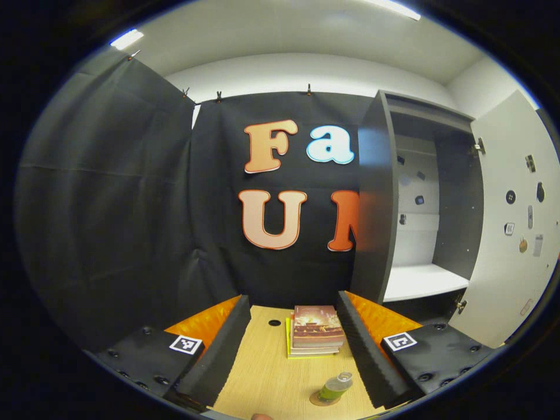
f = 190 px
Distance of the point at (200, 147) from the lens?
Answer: 94.6 centimetres
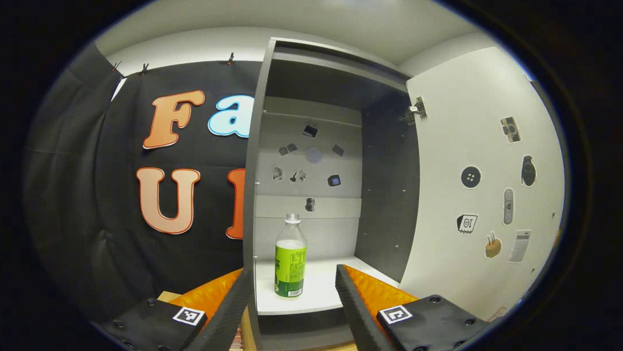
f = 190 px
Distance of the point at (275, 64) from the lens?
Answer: 34.3 centimetres
